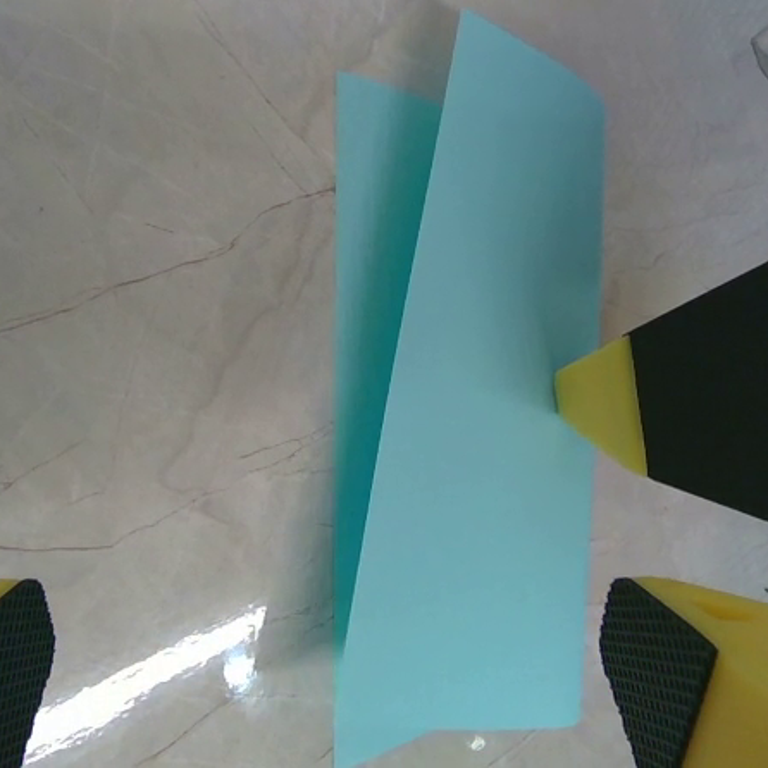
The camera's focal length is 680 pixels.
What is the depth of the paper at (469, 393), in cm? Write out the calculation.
Actual span ~ 21.9 cm
Edge pixels: (469, 729), (471, 15)
Apparent span = sqrt((471 - 469)**2 + (729 - 15)**2) = 714 px
Depth = focal length * actual span / apparent span = 680 * 21.9 / 714 = 20.9 cm
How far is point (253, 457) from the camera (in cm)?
16.6
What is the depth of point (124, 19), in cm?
14.8
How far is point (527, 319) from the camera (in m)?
0.207
